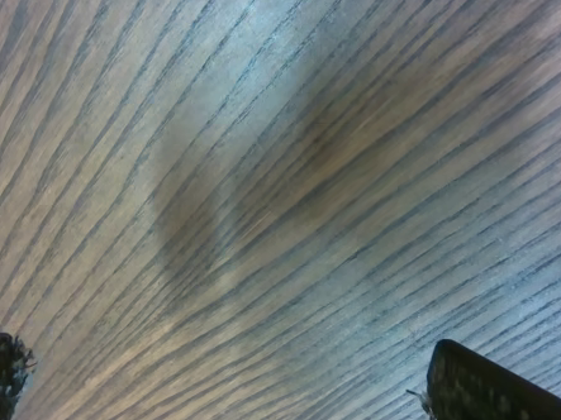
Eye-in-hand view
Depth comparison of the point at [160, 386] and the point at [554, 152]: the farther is the point at [160, 386].
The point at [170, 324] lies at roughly 6.9 inches from the camera.
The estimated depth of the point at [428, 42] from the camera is 5.1 inches.
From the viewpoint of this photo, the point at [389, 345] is 6.5 inches away.
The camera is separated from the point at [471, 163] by 5.5 inches.
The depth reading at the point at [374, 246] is 6.0 inches.
